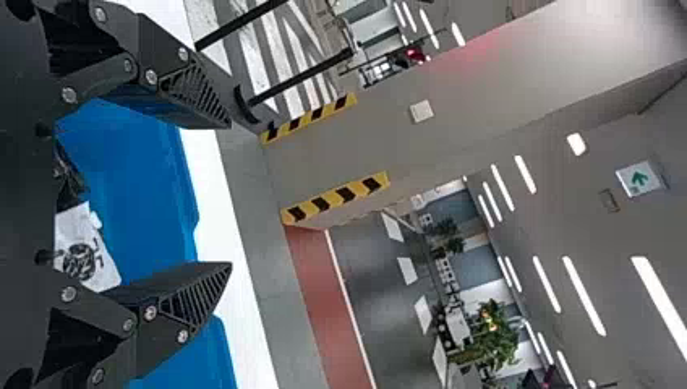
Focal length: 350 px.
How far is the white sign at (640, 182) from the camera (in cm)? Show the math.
Real size ≈ 23.5 cm
Opposite edges: (635, 164), (644, 193)
Size in pixels = √((644 - 635)² + (193 - 164)²) = 30 px
Depth = focal length × real size / size in pixels = 350 × 23.5 / 30 = 274.2 cm
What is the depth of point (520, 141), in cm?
240.7
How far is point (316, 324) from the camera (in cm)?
247.7
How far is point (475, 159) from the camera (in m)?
2.49
